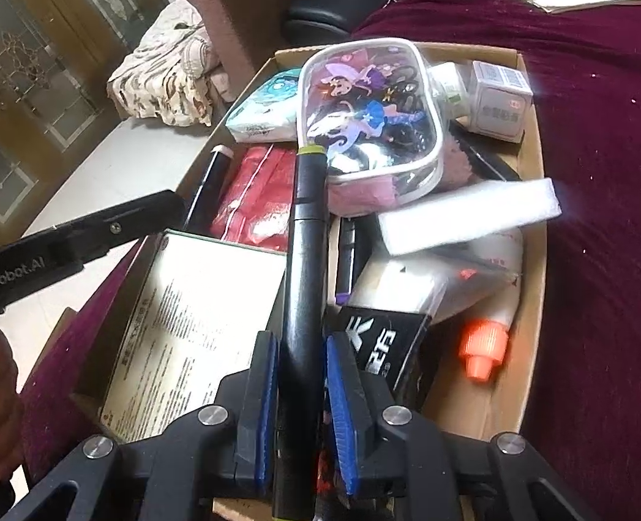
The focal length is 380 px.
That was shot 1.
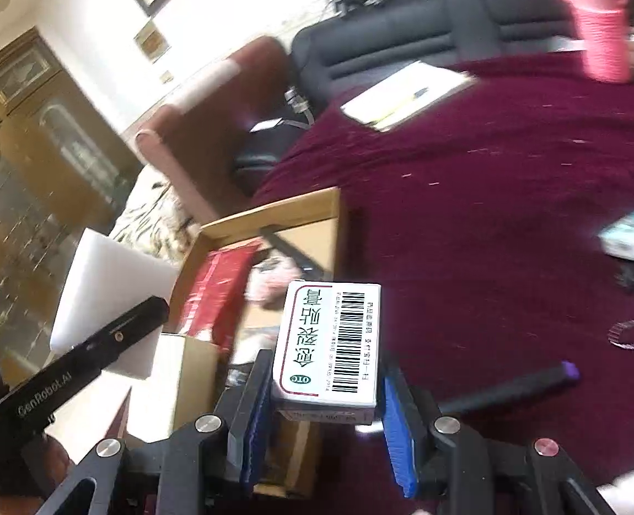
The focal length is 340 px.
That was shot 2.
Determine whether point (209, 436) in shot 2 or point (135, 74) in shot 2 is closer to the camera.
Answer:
Closer: point (209, 436) in shot 2
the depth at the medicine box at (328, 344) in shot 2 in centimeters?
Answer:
Its depth is about 10.7 centimeters.
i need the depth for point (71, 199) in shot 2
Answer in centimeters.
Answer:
Close to 244.5 centimeters.
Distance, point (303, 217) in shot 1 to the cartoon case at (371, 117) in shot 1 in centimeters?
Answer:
I'd say 6.4 centimeters.
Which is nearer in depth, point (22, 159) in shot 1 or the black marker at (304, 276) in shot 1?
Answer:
The nearer one is the black marker at (304, 276) in shot 1.
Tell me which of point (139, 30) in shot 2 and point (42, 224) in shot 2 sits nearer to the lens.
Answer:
The closer one is point (139, 30) in shot 2.
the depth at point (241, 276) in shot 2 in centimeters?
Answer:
The depth is 36.1 centimeters.
